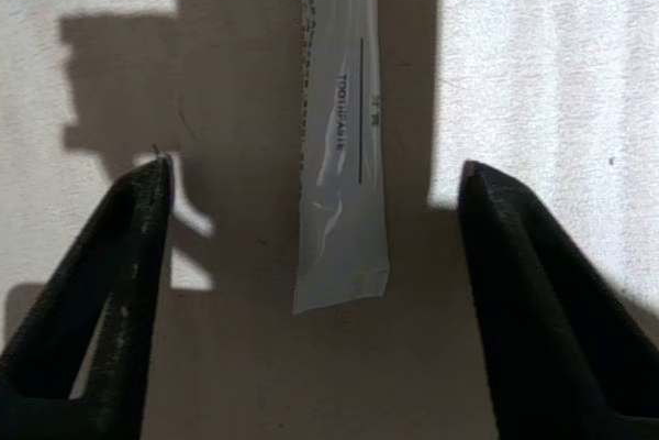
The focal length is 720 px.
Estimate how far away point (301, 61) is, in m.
0.124
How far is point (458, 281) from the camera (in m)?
0.130
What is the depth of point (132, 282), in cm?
10.0
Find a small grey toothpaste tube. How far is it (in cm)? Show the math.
Position in the image: (342, 106)
Endpoints: (303, 83), (380, 85)
Size in the image = sqrt((380 - 303)**2 + (85 - 83)**2) = 77 px
True size ~ 1.3 cm
Depth = focal length * true size / size in the image = 720 * 1.3 / 77 = 12.2 cm
